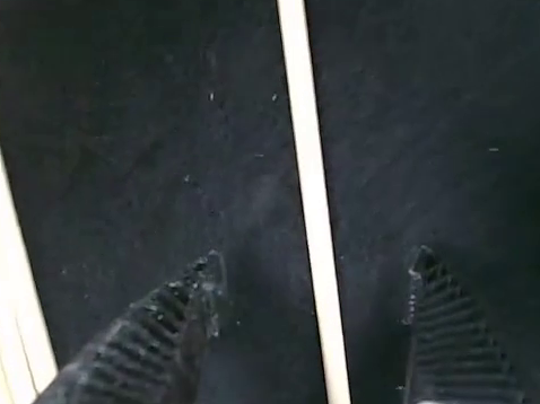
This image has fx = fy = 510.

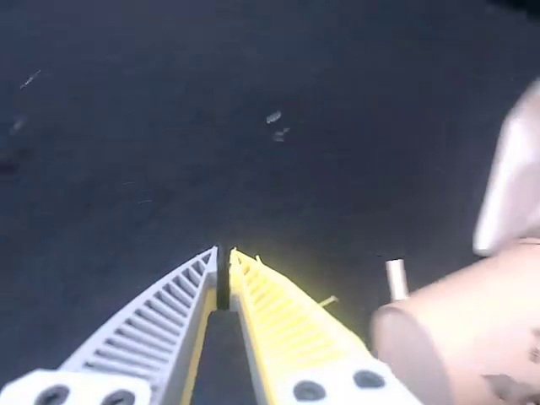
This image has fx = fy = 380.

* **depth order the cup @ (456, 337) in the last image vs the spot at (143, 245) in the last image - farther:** the spot at (143, 245) in the last image
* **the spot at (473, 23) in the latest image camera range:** 37.6 centimetres
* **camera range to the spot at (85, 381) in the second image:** 7.0 centimetres
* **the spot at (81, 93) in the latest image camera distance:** 31.7 centimetres
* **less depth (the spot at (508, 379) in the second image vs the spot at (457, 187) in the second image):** the spot at (508, 379) in the second image
